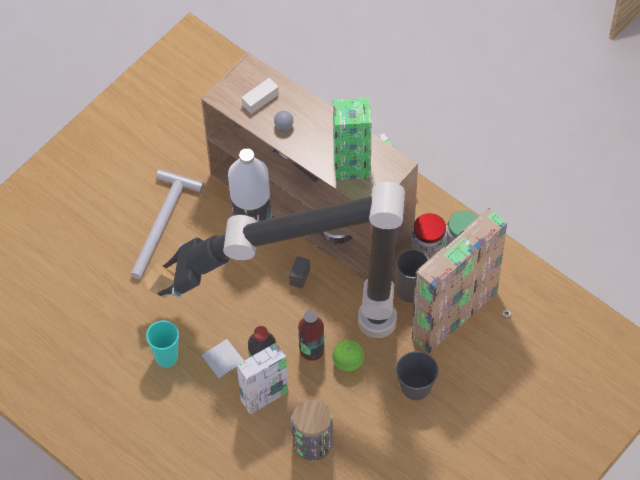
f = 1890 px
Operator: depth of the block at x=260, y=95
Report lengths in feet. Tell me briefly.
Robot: Looks like 13.5 feet.
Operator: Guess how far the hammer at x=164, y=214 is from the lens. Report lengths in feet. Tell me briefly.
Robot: Maybe 14.2 feet.
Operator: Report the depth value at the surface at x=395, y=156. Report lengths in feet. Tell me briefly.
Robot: That's 13.3 feet.
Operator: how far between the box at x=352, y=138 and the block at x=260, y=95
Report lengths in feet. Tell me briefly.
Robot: Straight line: 1.0 feet.
